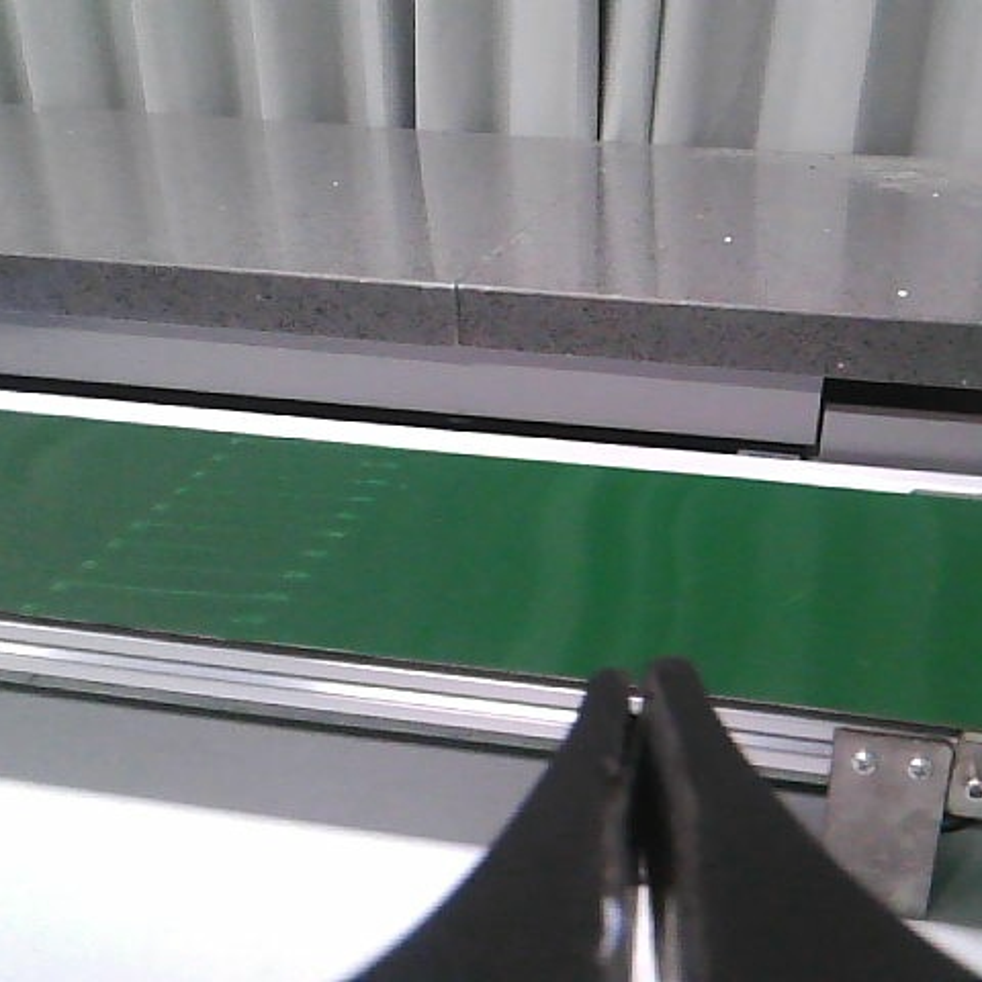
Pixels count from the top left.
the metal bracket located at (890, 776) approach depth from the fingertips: 14.7 cm
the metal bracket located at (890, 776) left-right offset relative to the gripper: Right 7.1 cm
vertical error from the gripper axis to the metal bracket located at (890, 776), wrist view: Down 11.7 cm
